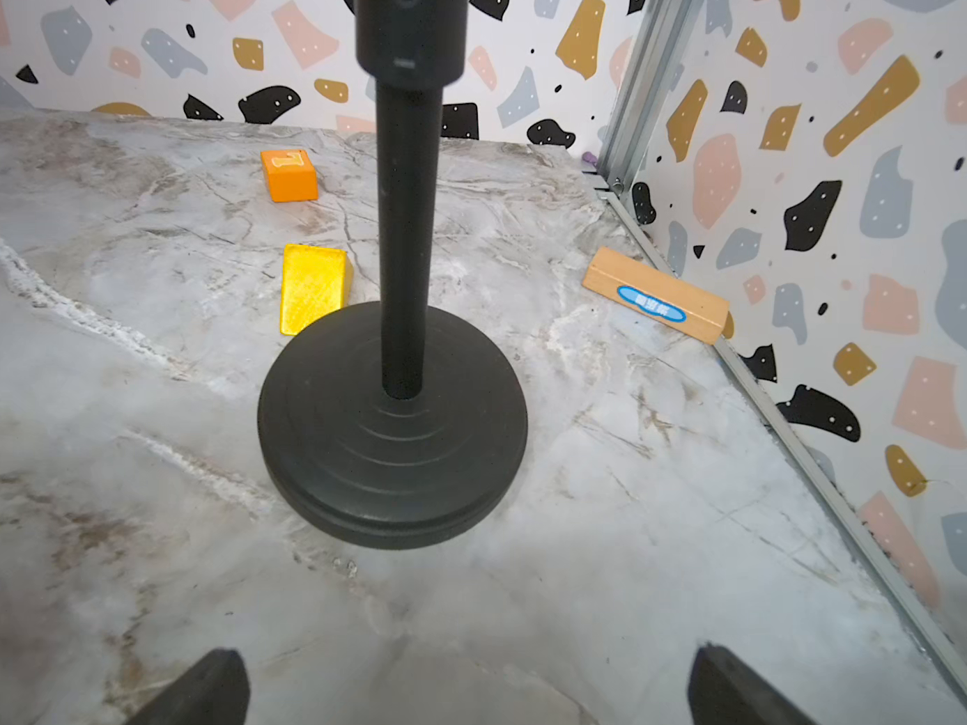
Input: How far does the TCP still need to travel forward to reach the level of the yellow block located at column 315, row 271?
Options: 0.10 m | 0.17 m
Output: 0.17 m
Input: What's the lateral misalignment of the black stand located at column 390, row 404 relative to the jaws?
Options: 0.03 m left | 0.03 m right
Output: 0.03 m left
Input: How far is the yellow block located at column 315, row 271 from the tool's pointing line, up or down, in the wrist camera image?
Options: 0.04 m up | 0.04 m down
Output: 0.04 m up
Input: 0.24 m forward along the gripper axis — would that still leave it short of the black stand located at column 390, row 404?
Options: No | Yes
Output: No
Input: How far must I translate sideways so my jaws align with the yellow block located at column 315, row 271?
Options: 0.08 m left | 0.08 m right
Output: 0.08 m left
